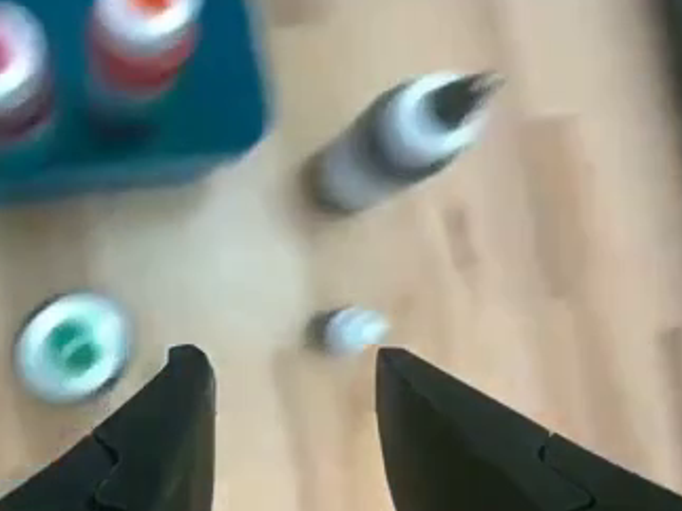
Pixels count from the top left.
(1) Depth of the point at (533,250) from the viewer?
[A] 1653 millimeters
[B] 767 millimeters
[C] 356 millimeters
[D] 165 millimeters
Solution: C
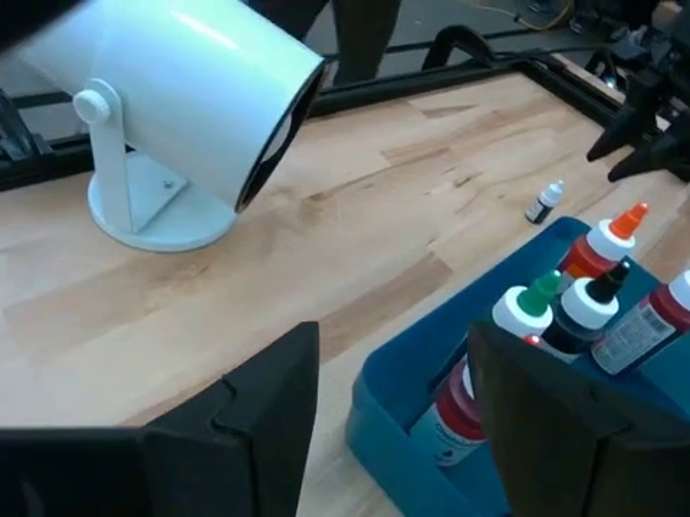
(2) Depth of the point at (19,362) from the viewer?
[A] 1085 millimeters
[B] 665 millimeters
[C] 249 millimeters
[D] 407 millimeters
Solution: C
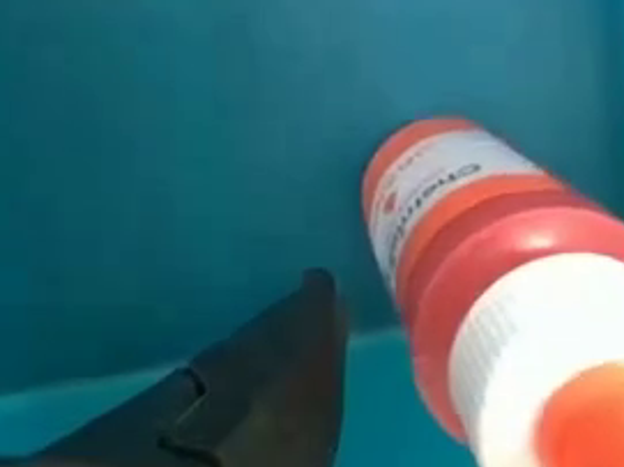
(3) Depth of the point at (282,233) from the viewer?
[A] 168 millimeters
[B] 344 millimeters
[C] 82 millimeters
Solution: A
